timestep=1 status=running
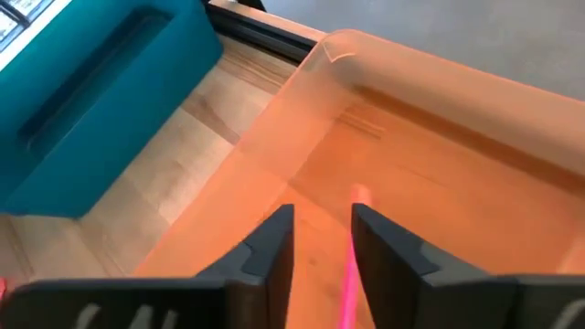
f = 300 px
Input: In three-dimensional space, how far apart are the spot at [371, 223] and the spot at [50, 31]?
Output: ~17 inches
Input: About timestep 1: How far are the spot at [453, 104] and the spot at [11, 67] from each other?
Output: It comes to 18 inches.
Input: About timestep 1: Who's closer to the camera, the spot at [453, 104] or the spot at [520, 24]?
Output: The closer one is the spot at [453, 104].
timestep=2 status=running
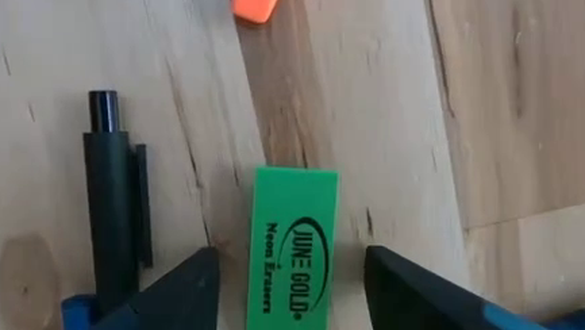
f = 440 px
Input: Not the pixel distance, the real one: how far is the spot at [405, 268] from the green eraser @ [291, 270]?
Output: It comes to 1 inch.
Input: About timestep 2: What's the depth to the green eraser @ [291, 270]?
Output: 4 inches, roughly.
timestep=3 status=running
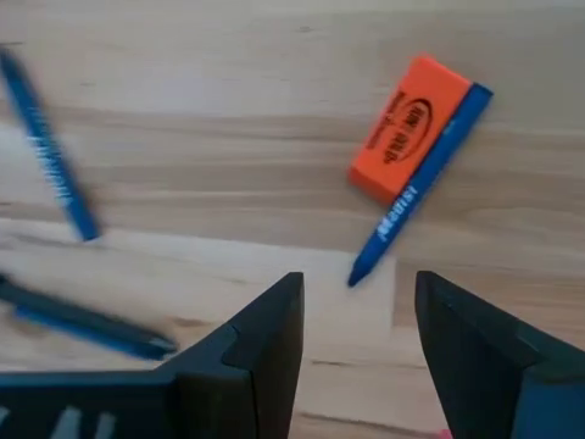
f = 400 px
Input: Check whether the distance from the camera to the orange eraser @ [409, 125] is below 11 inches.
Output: Yes.
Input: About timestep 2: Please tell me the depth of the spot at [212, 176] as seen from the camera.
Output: Somewhere near 4 inches.
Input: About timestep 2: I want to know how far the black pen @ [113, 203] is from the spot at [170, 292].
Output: 1 inch or so.
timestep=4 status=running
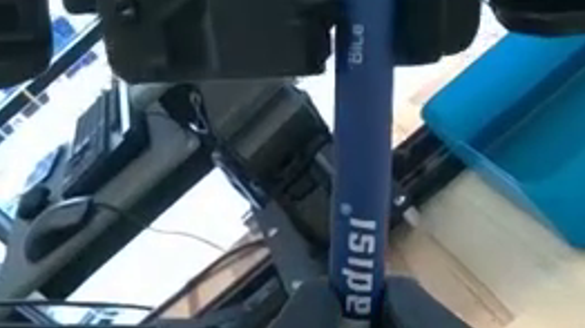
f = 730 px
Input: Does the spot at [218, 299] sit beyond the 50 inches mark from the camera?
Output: No.
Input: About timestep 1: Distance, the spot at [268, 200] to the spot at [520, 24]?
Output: Around 59 inches, point to point.
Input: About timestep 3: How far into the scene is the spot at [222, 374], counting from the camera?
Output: That's 2 inches.
